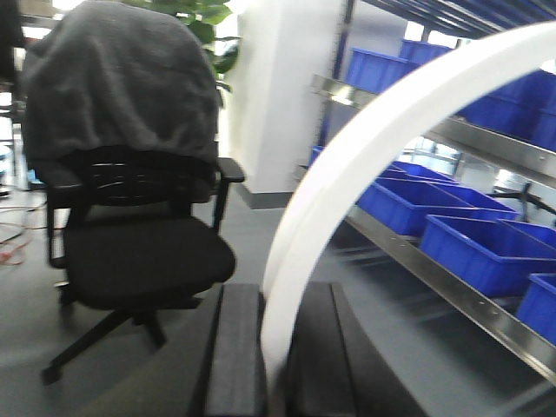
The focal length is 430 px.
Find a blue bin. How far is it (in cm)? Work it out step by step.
Location: (537, 307)
Edges: (536, 274), (536, 331)
Size in the image = 331 - 274 = 57 px
Actual size ≈ 16.7 cm
Distance = focal length × actual size / size in the image = 430 × 16.7 / 57 = 126.0 cm
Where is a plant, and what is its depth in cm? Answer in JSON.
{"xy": [200, 15], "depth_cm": 230.1}
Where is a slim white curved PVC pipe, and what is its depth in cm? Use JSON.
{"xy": [456, 78], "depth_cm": 7.9}
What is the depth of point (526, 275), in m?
1.456
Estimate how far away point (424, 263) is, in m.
1.634
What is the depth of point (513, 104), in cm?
171.6
